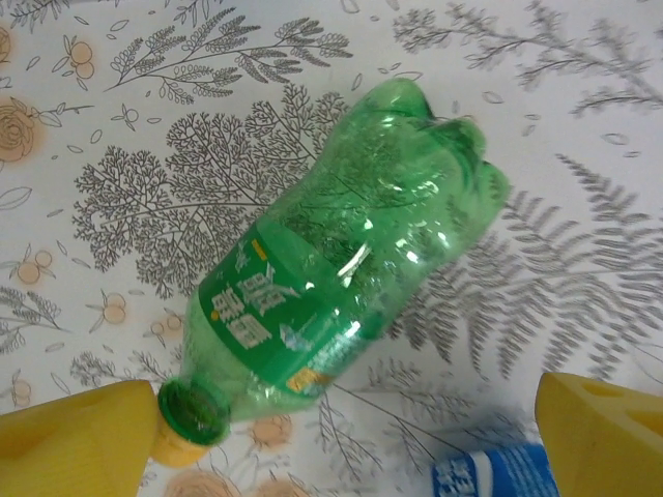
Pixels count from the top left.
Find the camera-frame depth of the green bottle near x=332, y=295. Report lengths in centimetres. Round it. 12 centimetres
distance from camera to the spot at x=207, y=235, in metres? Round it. 0.18 metres
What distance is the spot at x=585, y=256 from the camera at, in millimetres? 167 millimetres
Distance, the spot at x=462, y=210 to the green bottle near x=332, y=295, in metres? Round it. 0.05 metres
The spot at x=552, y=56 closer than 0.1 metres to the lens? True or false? false
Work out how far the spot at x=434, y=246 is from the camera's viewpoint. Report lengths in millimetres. 129 millimetres
